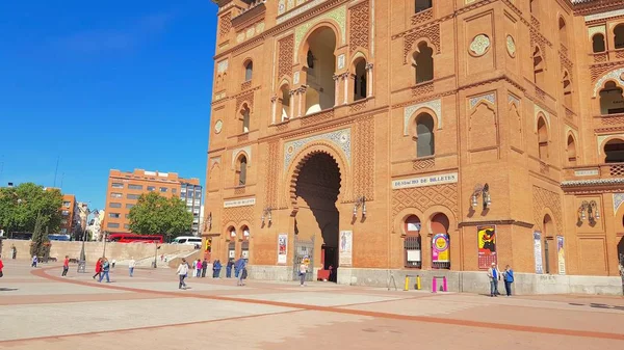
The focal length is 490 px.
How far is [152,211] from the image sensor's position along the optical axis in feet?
249

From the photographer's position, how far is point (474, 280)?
1942 cm

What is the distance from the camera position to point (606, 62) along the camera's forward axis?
86.3 ft

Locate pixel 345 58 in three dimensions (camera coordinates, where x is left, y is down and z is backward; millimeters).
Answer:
(-1820, -6272, -26422)

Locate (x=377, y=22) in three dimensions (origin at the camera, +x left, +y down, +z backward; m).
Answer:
(-3.36, -7.90, -25.36)

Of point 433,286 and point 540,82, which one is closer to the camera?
point 433,286

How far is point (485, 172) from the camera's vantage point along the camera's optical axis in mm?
19828

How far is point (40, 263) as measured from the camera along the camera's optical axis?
50.4 meters

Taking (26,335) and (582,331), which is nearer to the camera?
(26,335)

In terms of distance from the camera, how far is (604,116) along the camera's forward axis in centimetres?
2595

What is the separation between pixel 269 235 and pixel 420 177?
10.0 meters

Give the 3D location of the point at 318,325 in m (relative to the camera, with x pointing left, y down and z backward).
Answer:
(-0.13, 2.85, -9.29)

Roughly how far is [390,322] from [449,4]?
1714 cm

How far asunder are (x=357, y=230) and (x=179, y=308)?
13487 mm

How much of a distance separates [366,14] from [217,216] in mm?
15654

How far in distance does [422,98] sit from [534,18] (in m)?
7.06

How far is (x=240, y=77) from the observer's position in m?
33.4

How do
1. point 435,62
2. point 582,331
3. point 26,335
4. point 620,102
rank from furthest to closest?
point 620,102
point 435,62
point 582,331
point 26,335

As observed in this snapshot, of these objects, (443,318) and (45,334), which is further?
(443,318)

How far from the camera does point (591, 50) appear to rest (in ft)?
89.1

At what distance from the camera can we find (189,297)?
14867 millimetres

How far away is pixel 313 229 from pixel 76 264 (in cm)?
3478

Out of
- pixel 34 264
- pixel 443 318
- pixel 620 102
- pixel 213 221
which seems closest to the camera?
pixel 443 318
